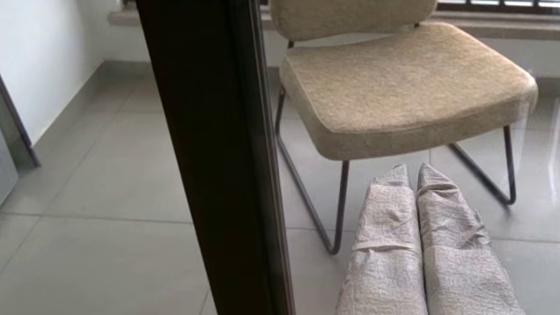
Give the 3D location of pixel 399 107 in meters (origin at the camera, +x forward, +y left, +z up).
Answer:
(1.344, -0.281, 0.113)

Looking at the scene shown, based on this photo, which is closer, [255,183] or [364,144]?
[255,183]

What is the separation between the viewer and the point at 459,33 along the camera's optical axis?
161.0cm

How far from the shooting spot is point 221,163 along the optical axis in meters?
0.595

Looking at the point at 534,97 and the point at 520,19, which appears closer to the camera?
the point at 534,97

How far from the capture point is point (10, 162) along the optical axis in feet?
5.799

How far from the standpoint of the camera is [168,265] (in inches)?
60.69

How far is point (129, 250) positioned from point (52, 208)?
0.309 meters

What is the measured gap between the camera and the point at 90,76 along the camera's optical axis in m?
2.189

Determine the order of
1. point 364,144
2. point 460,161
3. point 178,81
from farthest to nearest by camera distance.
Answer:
point 460,161 > point 364,144 > point 178,81

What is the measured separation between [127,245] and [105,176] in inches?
12.26

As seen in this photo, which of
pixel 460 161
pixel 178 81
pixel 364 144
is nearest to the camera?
pixel 178 81

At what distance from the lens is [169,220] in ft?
5.474

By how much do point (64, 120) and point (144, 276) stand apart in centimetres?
76.2

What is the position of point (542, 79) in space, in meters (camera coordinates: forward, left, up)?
(2.014, -0.947, 0.283)

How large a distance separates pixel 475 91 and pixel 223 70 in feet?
3.231

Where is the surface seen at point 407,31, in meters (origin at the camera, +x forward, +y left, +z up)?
(1.678, -0.370, 0.359)

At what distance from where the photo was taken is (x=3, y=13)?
1773mm

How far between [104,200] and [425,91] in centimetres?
97.6

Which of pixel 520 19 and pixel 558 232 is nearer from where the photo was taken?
pixel 558 232

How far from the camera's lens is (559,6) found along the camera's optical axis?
2.058 meters

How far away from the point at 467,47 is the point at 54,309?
4.089 ft

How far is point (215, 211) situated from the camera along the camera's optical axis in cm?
63.6
